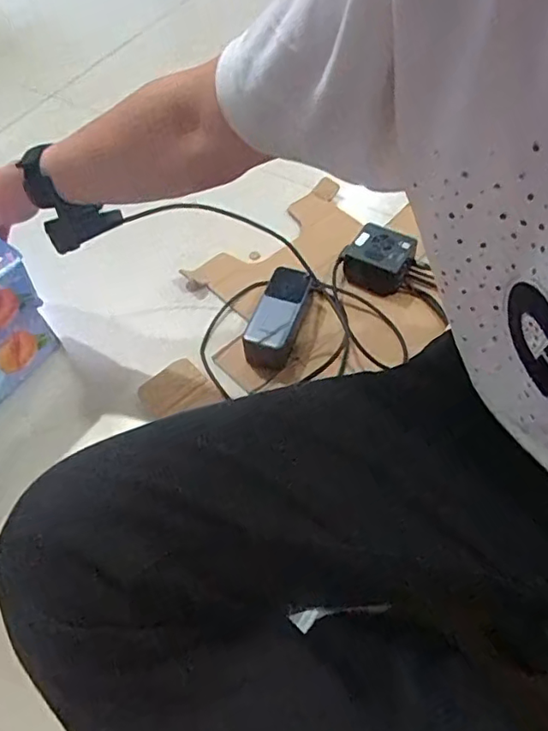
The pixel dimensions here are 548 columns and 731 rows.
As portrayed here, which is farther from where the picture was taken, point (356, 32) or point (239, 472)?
point (239, 472)

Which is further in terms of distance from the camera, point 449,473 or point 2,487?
point 2,487

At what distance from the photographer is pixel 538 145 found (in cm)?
26.5

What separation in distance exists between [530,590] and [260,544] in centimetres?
19.0

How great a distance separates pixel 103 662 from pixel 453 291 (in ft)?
1.034

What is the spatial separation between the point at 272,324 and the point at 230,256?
0.631 ft

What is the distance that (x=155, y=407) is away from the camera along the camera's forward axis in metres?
0.698

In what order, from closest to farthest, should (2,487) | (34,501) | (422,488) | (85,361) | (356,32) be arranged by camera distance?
(356,32)
(34,501)
(422,488)
(2,487)
(85,361)

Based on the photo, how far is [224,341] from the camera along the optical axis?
2.464 ft

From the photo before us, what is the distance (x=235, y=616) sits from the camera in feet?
1.157

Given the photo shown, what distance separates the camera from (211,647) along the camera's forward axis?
1.147 ft

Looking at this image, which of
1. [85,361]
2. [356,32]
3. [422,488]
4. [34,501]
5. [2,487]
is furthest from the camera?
[85,361]

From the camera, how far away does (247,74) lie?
1.158 feet

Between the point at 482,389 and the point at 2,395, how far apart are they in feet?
1.851

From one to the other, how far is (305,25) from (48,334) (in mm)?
553

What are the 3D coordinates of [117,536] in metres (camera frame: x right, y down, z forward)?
(-0.092, 0.100, 0.331)

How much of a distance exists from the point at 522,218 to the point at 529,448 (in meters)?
0.178

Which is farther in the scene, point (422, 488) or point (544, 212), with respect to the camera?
point (422, 488)

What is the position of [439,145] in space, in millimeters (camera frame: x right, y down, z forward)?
(87, -115, 296)

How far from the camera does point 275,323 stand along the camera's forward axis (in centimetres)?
69.6

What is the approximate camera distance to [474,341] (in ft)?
1.261

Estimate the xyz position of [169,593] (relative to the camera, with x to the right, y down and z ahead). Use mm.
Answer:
(-63, 138, 341)

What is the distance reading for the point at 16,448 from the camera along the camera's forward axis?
666mm
